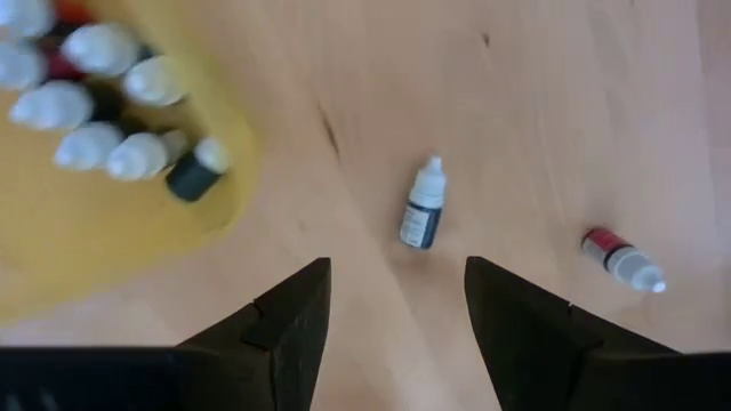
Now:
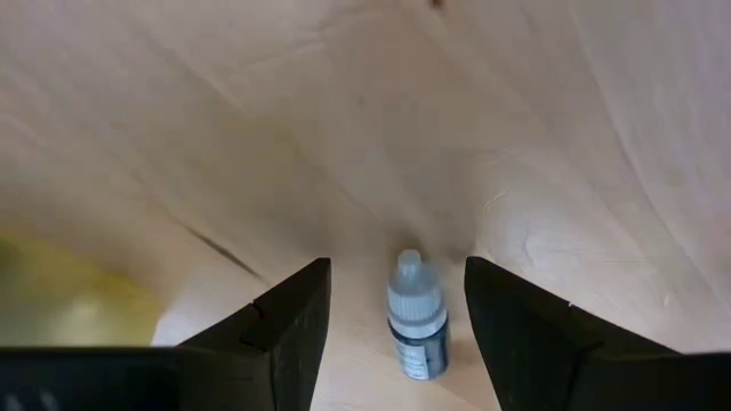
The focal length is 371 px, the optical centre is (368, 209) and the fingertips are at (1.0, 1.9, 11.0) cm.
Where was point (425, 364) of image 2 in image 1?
[423, 232]
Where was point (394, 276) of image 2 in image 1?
[425, 165]
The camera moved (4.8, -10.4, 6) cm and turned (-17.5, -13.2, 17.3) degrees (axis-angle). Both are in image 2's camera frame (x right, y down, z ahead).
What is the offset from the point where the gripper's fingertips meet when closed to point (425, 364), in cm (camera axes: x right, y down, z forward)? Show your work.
Match in image 1: (423, 232)
Lens distortion: small
With the camera's turn undone = (423, 232) rotated by (17.5, 13.2, -17.3) degrees = (505, 82)
Parallax in y = 82 - 364 = -282 px
Pixels from centre = 82 - 209 = -127 px
Depth = (focal length * move down - pixels from centre * move ahead) / parallax = (371 * (-10.4) - (-127) * 6) / (-282) = (-3858.4 - (-762)) / (-282) = -3096.4 / (-282) = 11.0 cm
Right of the camera = (x - centre x) * depth / focal length = (425 - 368) * 11.0 / 371 = 1.7 cm
Down from the camera = (y - centre y) * depth / focal length = (364 - 209) * 11.0 / 371 = 4.6 cm
From the fingertips = (right, down, depth) - fingertips = (1.7, 4.6, 11.0) - (1.0, 1.9, 11.0) = (0.7, 2.7, 0.0) cm
Is that point where the fingertips would close? no
